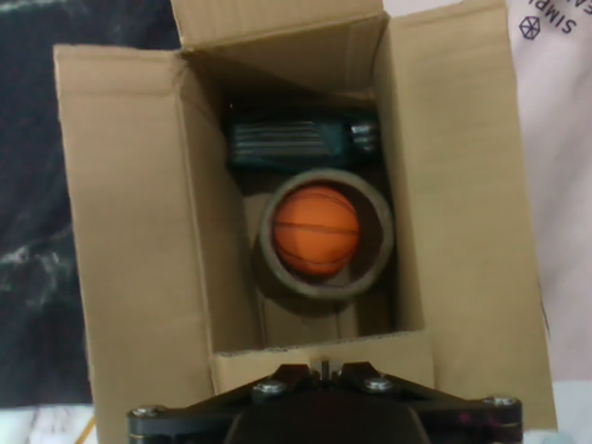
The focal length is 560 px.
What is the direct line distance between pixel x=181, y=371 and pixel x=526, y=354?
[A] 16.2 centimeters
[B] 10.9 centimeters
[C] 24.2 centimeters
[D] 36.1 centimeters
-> [A]
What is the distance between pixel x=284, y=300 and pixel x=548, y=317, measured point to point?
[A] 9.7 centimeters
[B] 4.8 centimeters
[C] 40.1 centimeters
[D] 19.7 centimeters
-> [D]
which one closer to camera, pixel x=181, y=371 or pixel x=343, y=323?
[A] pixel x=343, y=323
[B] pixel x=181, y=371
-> [B]
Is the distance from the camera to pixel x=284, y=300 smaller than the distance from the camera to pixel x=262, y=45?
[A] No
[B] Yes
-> [A]
